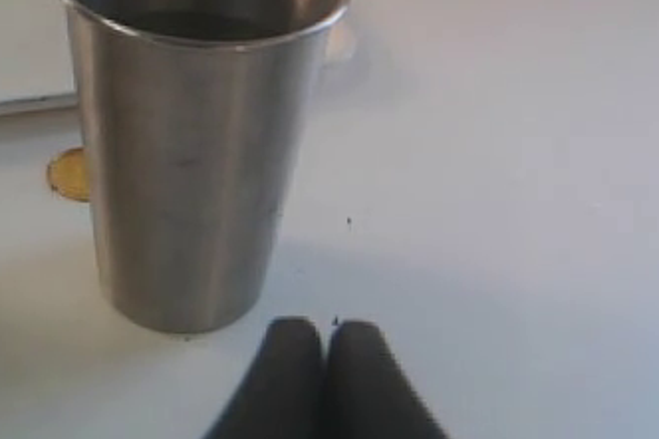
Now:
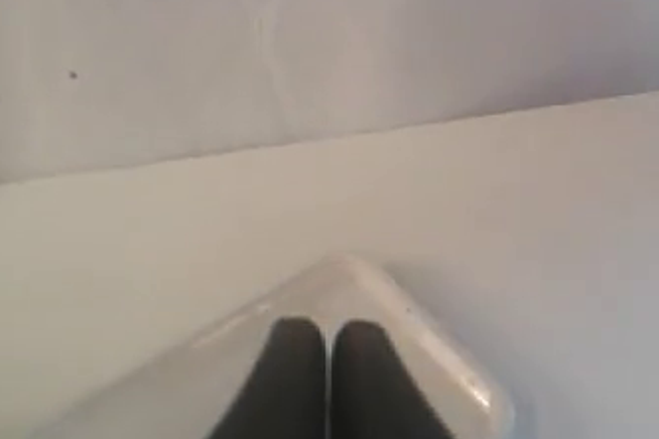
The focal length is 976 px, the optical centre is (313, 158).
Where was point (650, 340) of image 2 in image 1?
[490, 53]
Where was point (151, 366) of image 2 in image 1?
out of view
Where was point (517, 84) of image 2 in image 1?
out of view
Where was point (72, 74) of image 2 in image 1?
out of view
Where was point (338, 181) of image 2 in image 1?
out of view
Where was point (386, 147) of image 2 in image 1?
out of view
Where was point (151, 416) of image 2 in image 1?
out of view
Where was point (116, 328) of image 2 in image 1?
out of view
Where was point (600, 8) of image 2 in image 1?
out of view
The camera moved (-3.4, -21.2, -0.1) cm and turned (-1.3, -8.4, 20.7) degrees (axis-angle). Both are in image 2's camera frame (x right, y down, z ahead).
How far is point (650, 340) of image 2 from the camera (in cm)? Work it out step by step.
Same point in image 1: (490, 53)
Lens distortion: small
Corrected for the turn = (490, 53) rotated by (1.3, 8.4, -20.7) degrees = (585, -57)
Disparity in y = -57 − 340 = -397 px
Pixels from centre = -57 − 158 = -215 px
Depth = (focal length × move down − pixels from centre × move ahead) / disparity = (976 × (-21.2) − (-215) × (-0.1)) / (-397) = (-20691.2 − 21.5) / (-397) = -20712.7 / (-397) = 52.2 cm
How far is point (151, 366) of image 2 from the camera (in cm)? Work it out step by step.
Same point in image 1: out of view, so can't triangulate
Depth by eye ≈ 58.5 cm
